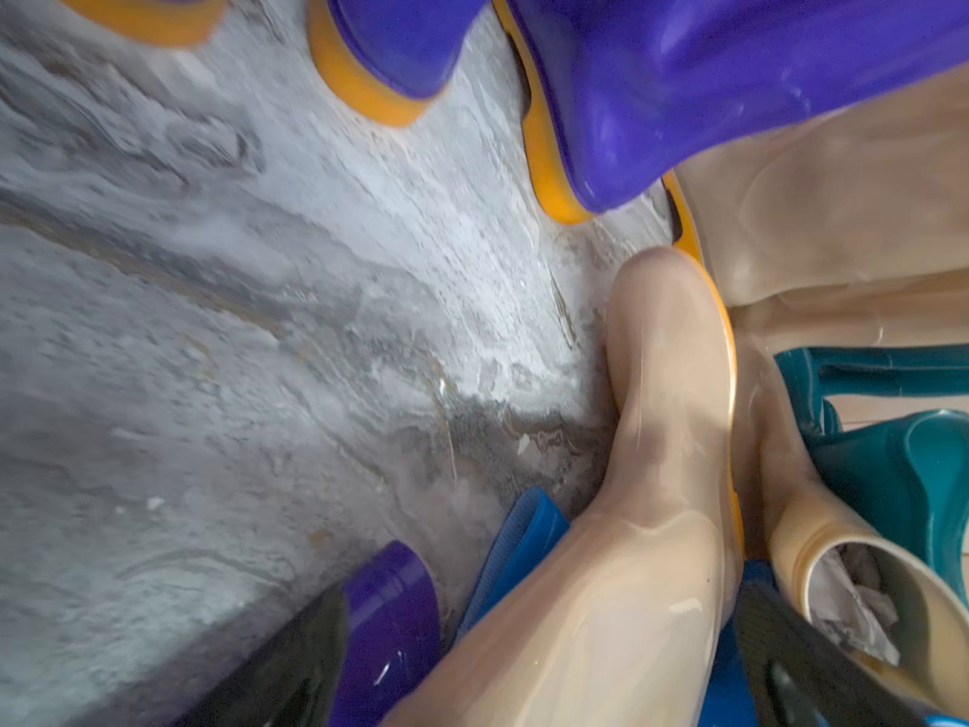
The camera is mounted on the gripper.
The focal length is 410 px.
<question>Is the purple rubber boot @ x=656, y=79 rightward of where the gripper currently is? Format: JSON</question>
<answer>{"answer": true}</answer>
<question>fingertips to the purple rubber boot @ x=656, y=79, forward component along the gripper's axis only in centimetres? No need to be exact. Format: JSON</question>
<answer>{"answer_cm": 18}</answer>
<question>camera image wise should i go up or down to be aiming at the purple rubber boot @ x=656, y=79
Format: JSON</question>
<answer>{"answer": "up"}</answer>
